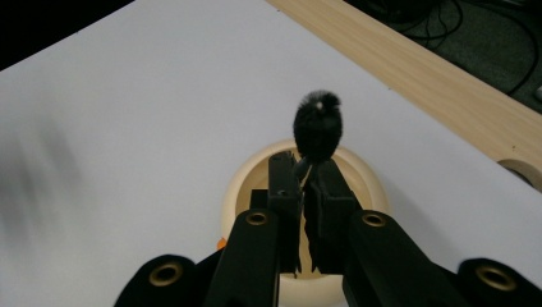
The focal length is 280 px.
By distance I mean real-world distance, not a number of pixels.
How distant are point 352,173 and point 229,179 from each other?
0.143m

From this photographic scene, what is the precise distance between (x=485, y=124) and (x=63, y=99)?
1.715ft

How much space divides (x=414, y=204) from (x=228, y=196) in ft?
0.562

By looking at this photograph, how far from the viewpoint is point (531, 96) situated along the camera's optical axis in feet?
3.439

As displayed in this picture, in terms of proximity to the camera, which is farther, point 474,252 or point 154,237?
point 154,237

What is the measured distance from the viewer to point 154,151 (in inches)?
12.23

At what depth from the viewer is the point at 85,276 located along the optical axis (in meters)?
0.258

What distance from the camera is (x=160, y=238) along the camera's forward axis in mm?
263

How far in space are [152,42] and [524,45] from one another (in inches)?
58.14

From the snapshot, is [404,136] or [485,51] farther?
[485,51]

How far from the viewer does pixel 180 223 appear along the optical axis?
0.874 ft

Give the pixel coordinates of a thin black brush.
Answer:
(316, 131)

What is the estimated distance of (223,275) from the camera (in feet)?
0.175

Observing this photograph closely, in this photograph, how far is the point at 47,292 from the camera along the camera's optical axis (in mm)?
257

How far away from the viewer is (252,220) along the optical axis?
0.073 m

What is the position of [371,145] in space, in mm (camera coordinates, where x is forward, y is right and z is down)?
(274, 100, -8)

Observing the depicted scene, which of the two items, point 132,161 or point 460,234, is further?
point 132,161

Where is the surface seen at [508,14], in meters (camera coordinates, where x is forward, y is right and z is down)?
(1.242, 1.066, -0.622)
